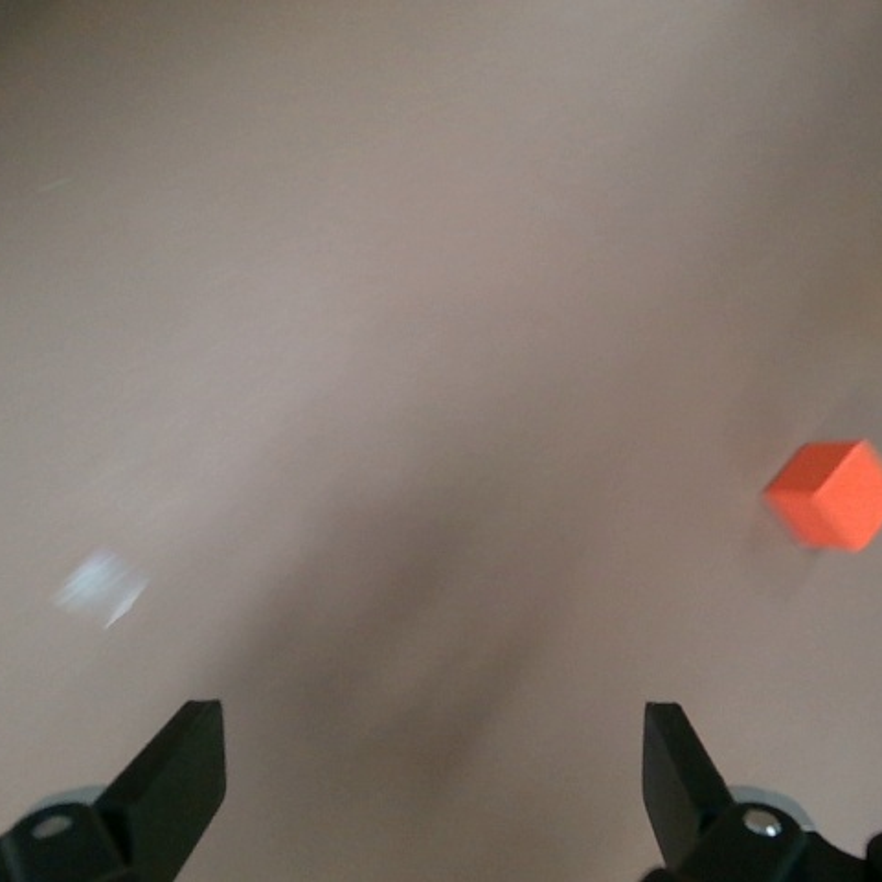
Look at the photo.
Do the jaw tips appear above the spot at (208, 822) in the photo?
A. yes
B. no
A
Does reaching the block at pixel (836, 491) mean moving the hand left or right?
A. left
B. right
B
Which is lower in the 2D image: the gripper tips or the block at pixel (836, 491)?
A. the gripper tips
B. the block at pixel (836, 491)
A
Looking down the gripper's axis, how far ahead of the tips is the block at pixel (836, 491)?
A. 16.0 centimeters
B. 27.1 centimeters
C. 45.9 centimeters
B
